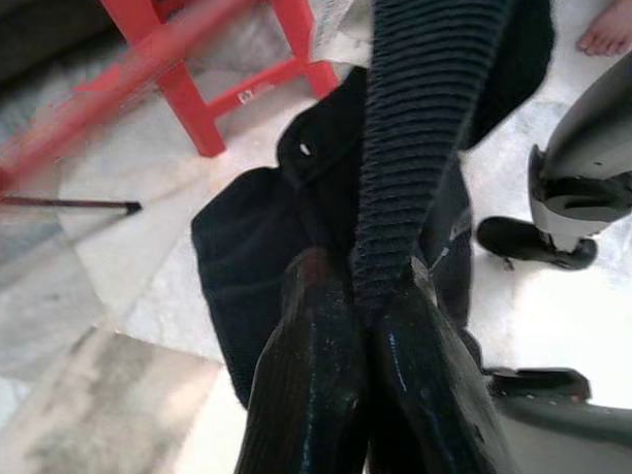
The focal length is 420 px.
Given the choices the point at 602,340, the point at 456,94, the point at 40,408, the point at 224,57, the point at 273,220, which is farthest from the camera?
the point at 224,57

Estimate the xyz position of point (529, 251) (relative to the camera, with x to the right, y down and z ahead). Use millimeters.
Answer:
(340, 23, 655)

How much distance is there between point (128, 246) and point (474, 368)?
89.1 centimetres

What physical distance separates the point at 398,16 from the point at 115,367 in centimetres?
85.8

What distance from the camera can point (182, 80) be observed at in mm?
709

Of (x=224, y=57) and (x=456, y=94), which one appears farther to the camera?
(x=224, y=57)

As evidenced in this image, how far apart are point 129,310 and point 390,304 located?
84.1cm

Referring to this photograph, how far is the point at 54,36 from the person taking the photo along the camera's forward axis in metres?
0.898

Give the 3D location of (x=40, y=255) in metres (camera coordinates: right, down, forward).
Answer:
(-0.587, 0.040, 0.885)

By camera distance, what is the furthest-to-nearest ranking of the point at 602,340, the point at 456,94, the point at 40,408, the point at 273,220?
the point at 40,408
the point at 602,340
the point at 273,220
the point at 456,94

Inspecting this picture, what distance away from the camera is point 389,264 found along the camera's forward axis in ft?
0.220

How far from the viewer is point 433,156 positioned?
0.209ft

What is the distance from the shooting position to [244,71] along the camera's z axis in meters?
0.928

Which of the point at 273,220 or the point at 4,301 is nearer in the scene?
the point at 273,220

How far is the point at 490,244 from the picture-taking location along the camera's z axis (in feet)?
2.276

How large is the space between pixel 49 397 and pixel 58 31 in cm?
75.4

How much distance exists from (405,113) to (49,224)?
3.376ft

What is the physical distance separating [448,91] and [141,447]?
83.3cm

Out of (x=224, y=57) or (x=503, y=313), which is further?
(x=224, y=57)

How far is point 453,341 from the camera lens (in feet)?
0.206

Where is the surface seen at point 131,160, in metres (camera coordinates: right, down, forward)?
(-0.406, -0.168, 0.915)

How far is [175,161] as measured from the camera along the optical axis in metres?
0.895

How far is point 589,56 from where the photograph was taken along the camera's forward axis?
818mm
